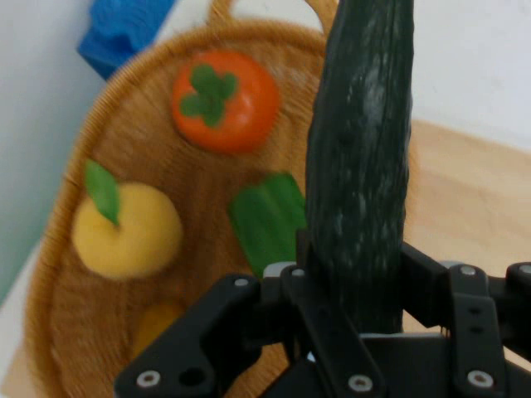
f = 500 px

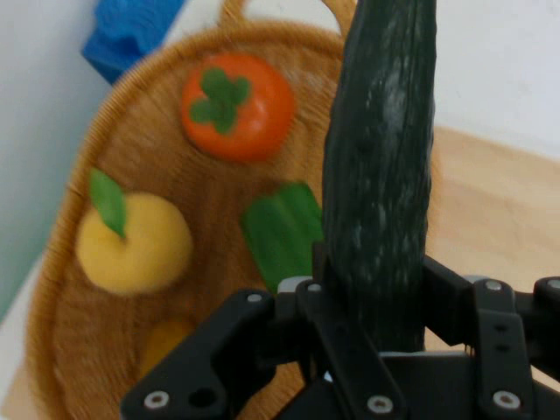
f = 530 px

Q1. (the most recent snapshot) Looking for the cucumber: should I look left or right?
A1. right

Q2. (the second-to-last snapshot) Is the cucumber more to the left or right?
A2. right

